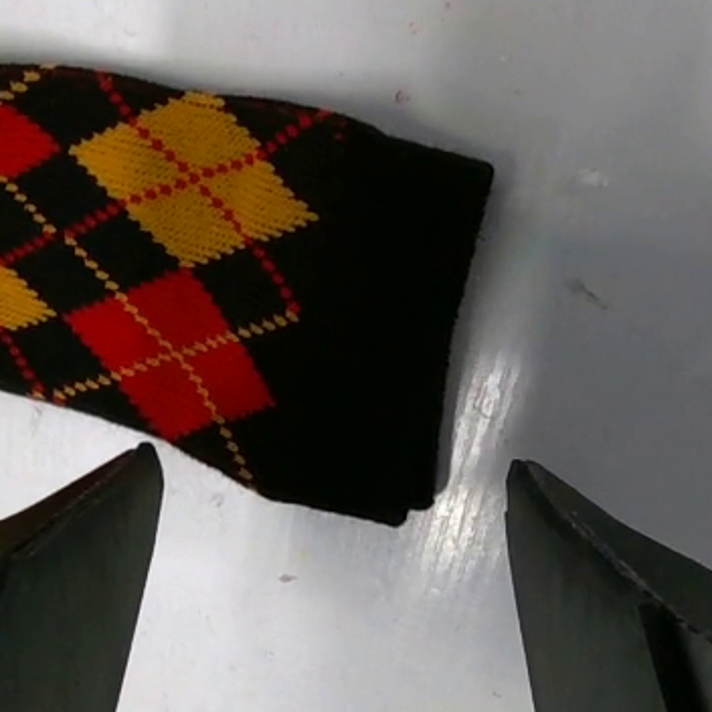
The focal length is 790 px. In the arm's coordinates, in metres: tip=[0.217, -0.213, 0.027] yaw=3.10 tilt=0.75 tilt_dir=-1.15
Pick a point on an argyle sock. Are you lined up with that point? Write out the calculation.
Argyle sock: pixel (215, 274)
Where the gripper would land, going straight down: (352, 458)
Offset right in the image: about -0.031 m
Offset up in the image: about 0.035 m
Image right, in the arm's axes = (cos(yaw), sin(yaw)) = (cos(3.10), sin(3.10)) = (-0.999, 0.042)
Image up, in the arm's axes = (-sin(yaw), cos(yaw)) = (-0.042, -0.999)
Move = offset right * image right + offset up * image up = -0.031 * (-0.999, 0.042) + 0.035 * (-0.042, -0.999) = (0.029, -0.036) m
Goal = tip + move = (0.217, -0.213) + (0.029, -0.036) = (0.246, -0.249) m
Length of the move = sqrt(0.029^2 + (-0.036)^2) = 0.046 m
Lined up (within 0.02 m)? 0.046 >= 0.02, so no
